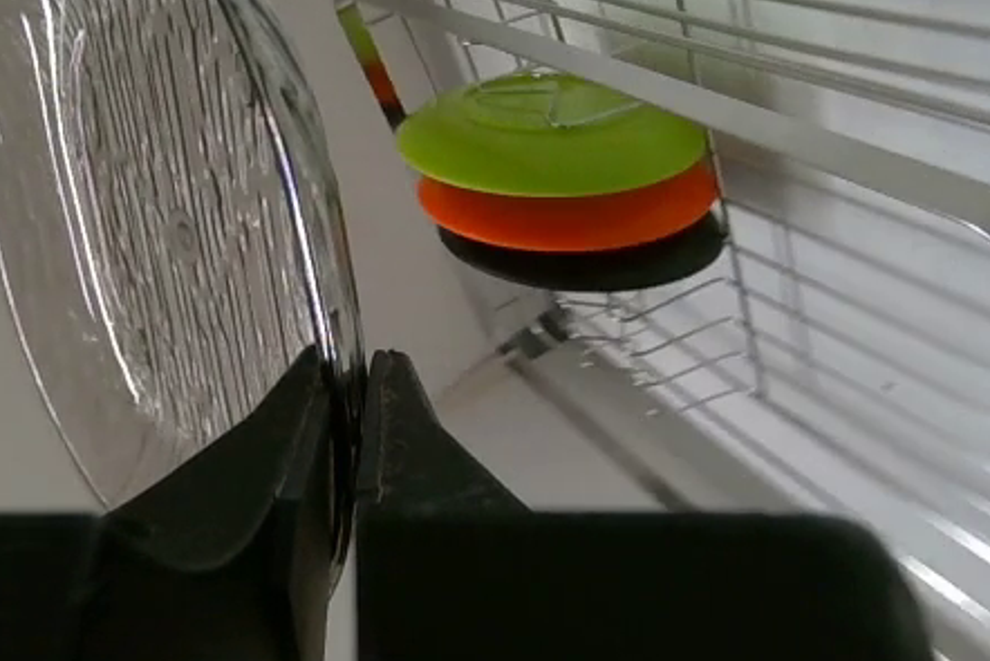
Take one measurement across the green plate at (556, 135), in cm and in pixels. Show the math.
Real size ≈ 14.5 cm
Opposite edges: (397, 135), (704, 135)
Apparent size = 704 − 397 = 307 px
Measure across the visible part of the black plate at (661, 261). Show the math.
Real size ≈ 12.5 cm
Opposite edges: (466, 263), (721, 249)
Apparent size = √((721 − 466)² + (263 − 249)²) = 255 px
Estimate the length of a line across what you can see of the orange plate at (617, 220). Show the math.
Real size ≈ 13.2 cm
Opposite edges: (434, 220), (714, 200)
Apparent size = √((714 − 434)² + (220 − 200)²) = 281 px
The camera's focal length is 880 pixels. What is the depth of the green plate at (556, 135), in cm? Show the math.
Depth = focal length × real size / apparent size = 880 × 14.5 / 307 = 41.6 cm
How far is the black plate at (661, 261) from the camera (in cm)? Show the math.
Depth = focal length × real size / apparent size = 880 × 12.5 / 255 = 43.1 cm
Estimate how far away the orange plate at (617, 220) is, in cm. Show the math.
Depth = focal length × real size / apparent size = 880 × 13.2 / 281 = 41.3 cm
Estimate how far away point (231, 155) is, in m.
0.160
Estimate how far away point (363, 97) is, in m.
0.701
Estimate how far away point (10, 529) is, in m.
0.034
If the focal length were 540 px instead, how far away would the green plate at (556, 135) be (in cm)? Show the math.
Depth = focal length × real size / apparent size = 540 × 14.5 / 307 = 25.5 cm
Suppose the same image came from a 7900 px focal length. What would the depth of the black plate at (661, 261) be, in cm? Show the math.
Depth = focal length × real size / apparent size = 7900 × 12.5 / 255 = 387.3 cm
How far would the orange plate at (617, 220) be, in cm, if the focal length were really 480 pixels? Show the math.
Depth = focal length × real size / apparent size = 480 × 13.2 / 281 = 22.5 cm
